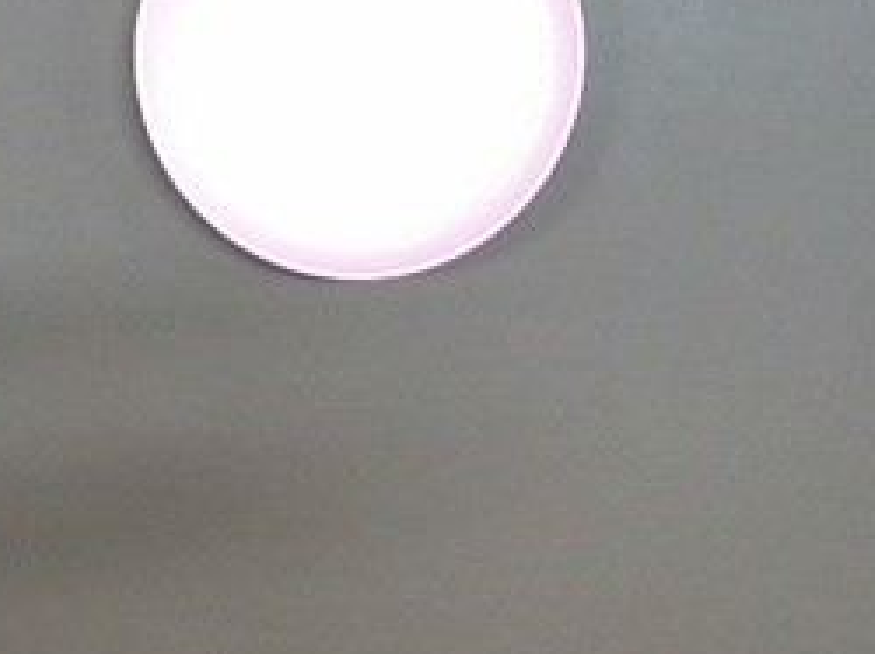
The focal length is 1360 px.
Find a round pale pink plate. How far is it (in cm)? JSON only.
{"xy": [362, 15], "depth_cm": 59.8}
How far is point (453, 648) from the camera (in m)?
0.641
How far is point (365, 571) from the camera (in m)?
0.638
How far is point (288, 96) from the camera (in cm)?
60.3
